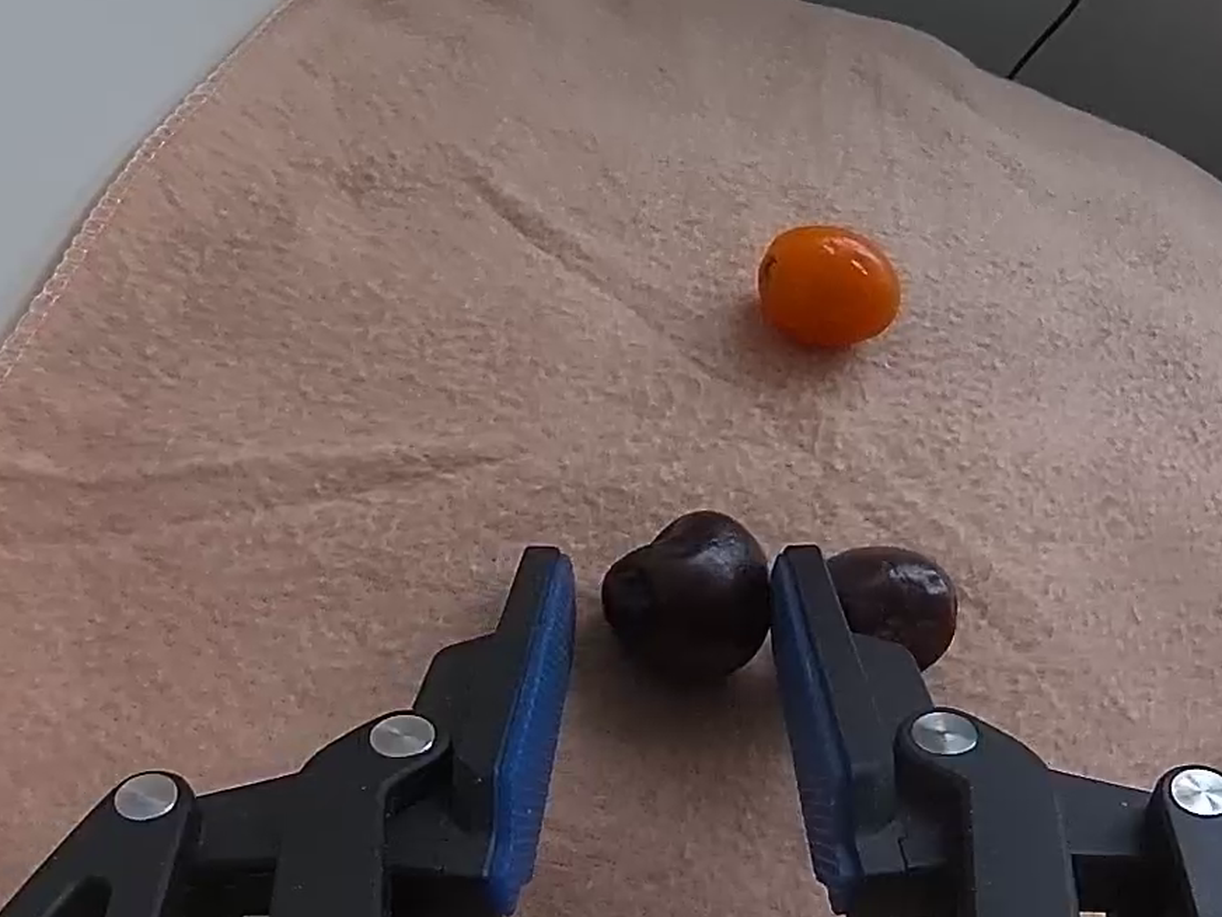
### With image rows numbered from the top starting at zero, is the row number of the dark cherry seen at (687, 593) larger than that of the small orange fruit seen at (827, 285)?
Yes

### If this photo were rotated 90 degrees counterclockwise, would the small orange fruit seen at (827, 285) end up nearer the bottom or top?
Top

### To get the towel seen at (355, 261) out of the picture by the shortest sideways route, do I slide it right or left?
Left

